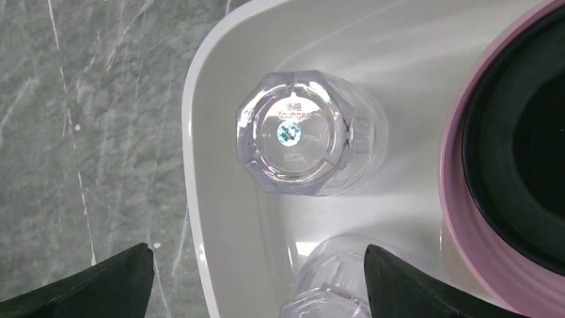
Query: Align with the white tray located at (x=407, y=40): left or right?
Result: That's right.
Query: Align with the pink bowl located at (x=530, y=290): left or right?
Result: That's right.
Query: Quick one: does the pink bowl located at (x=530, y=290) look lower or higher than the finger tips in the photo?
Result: In the photo, the pink bowl located at (x=530, y=290) appears lower than the finger tips.
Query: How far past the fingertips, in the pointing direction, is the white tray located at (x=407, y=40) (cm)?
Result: Estimated 15.3 centimetres.
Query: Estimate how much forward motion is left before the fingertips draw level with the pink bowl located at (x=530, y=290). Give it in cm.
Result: Approximately 1.7 centimetres.
